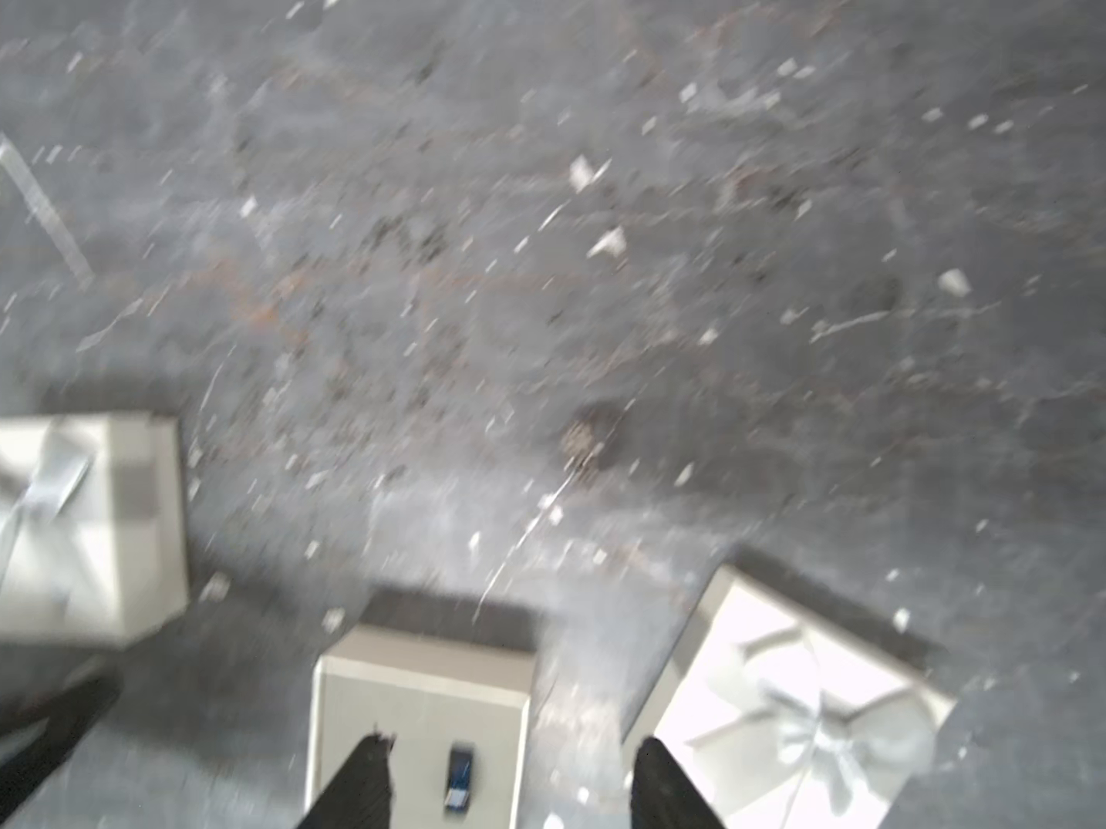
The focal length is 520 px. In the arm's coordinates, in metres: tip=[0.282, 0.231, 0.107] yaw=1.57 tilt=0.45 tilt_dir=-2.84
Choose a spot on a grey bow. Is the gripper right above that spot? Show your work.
Grey bow: at (865, 749)
Spot straight below the gripper: (558, 601)
Gap right in the picture ≈ 0.098 m
Gap up in the picture ≈ -0.034 m
Picture right, in the arm's axes = (cos(yaw), sin(yaw)) = (cos(1.57), sin(1.57)) = (0.001, 1.000)
Picture up, in the arm's axes = (-sin(yaw), cos(yaw)) = (-1.000, 0.001)
Move = gap right × picture right + gap up × picture up = 0.098 × (0.001, 1.000) + (-0.034) × (-1.000, 0.001) = (0.034, 0.098) m
Target = tip + move = (0.282, 0.231) + (0.034, 0.098) = (0.316, 0.329) m
Length of the move = √(0.034² + 0.098²) = 0.104 m
Lined up (within 0.02 m)? 0.104 ≥ 0.02, so no
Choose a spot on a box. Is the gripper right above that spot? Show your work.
Box: at (59, 496)
Spot straight below the gripper: (558, 601)
Gap right in the picture ≈ -0.169 m
Gap up in the picture ≈ 0.036 m
Picture right, in the arm's axes = (cos(yaw), sin(yaw)) = (cos(1.57), sin(1.57)) = (0.001, 1.000)
Picture up, in the arm's axes = (-sin(yaw), cos(yaw)) = (-1.000, 0.001)
Move = gap right × picture right + gap up × picture up = -0.169 × (0.001, 1.000) + 0.036 × (-1.000, 0.001) = (-0.036, -0.169) m
Target = tip + move = (0.282, 0.231) + (-0.036, -0.169) = (0.246, 0.062) m
Length of the move = √((-0.036)² + (-0.169)²) = 0.173 m
Lined up (within 0.02 m)? 0.173 ≥ 0.02, so no
